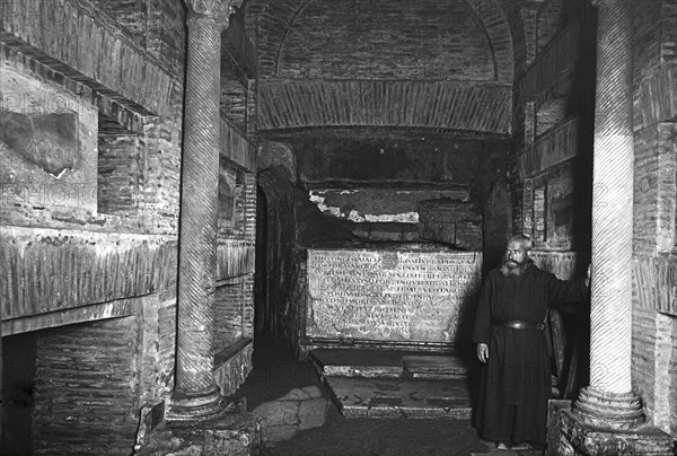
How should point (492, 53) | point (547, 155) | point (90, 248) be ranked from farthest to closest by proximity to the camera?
point (492, 53) → point (547, 155) → point (90, 248)

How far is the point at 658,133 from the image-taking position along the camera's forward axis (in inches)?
171

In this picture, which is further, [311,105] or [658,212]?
[311,105]

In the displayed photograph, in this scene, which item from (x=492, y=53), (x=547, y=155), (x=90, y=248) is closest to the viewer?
(x=90, y=248)

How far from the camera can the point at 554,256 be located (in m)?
6.80

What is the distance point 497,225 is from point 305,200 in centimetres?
291

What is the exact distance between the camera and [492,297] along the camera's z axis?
5445mm

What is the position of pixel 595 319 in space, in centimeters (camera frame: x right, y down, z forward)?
(202, 73, 457)

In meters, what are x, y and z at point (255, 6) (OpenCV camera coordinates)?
(-1.18, -3.17, 8.29)

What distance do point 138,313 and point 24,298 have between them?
1.45 m

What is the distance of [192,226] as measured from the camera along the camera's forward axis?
16.3 feet

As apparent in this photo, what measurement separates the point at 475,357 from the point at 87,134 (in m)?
5.99

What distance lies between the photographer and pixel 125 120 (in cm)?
457

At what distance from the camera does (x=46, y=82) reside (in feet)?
11.9

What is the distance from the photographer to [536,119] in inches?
303

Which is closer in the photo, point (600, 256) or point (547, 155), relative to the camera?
point (600, 256)

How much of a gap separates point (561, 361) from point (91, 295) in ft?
16.5

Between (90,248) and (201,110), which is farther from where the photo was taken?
(201,110)

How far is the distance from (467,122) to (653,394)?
5.08 metres

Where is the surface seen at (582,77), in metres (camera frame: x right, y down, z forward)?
(2.61, -1.61, 6.20)

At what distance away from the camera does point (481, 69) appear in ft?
28.4

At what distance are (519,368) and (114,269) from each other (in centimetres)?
357

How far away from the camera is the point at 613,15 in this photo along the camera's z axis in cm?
463
